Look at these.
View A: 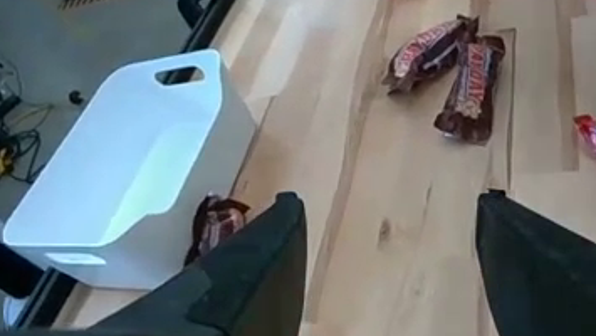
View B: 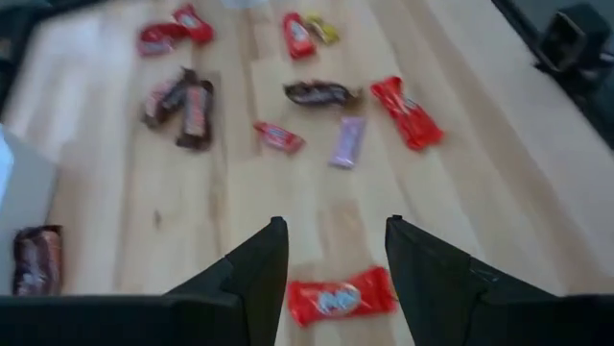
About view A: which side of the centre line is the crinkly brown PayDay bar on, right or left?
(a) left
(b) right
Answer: (b) right
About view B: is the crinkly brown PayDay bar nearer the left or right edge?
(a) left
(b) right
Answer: (a) left
